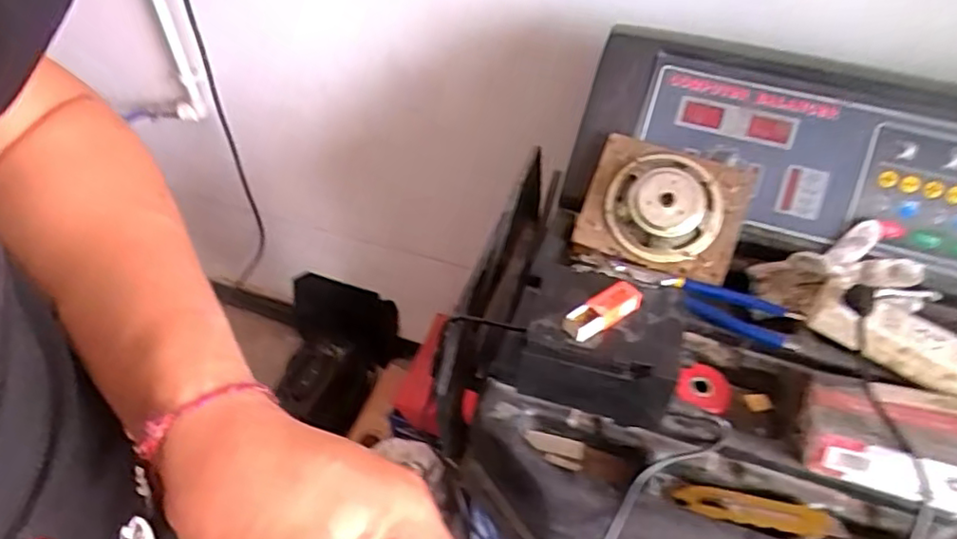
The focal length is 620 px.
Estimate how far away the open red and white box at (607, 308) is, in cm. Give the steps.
Edges: (568, 334), (638, 288)
Actual span ≈ 7.4 cm
Span in pixels = √((638 − 568)² + (334 − 288)²) = 84 px
Distance = focal length × actual span / span in pixels = 620 × 7.4 / 84 = 54.6 cm
